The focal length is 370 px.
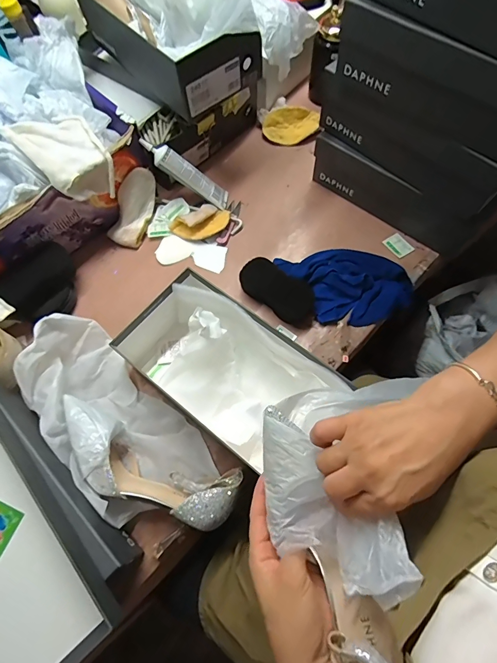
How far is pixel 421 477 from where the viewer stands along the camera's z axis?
0.899ft

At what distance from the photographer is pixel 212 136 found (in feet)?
2.294

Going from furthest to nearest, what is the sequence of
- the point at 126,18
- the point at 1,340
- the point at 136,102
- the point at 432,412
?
1. the point at 136,102
2. the point at 126,18
3. the point at 1,340
4. the point at 432,412

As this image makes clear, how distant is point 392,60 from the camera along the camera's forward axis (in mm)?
450

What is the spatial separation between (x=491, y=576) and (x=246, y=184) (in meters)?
0.671

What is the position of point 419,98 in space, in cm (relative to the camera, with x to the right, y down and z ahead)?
(21.1, -28.7, 45.6)

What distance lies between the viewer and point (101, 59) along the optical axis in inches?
25.82

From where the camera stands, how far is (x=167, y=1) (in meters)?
0.565

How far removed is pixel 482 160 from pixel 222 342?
402 mm

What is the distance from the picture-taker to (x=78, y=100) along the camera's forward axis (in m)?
0.596

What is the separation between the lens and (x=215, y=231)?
2.128ft

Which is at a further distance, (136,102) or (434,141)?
(136,102)

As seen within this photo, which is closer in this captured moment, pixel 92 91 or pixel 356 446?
pixel 356 446

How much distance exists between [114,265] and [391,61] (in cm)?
50.6

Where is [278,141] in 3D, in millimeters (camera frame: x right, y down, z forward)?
(60, -381, 741)

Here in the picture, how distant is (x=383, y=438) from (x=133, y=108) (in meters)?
0.714

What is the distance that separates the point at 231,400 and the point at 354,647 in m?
0.297

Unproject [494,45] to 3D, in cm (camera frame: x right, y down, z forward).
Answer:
(24.9, -28.9, 37.4)

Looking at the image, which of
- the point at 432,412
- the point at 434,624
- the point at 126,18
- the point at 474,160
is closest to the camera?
the point at 434,624

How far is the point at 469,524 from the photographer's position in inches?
10.07

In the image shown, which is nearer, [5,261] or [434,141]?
[434,141]

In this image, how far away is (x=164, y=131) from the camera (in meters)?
0.686

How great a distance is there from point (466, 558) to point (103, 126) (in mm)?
687
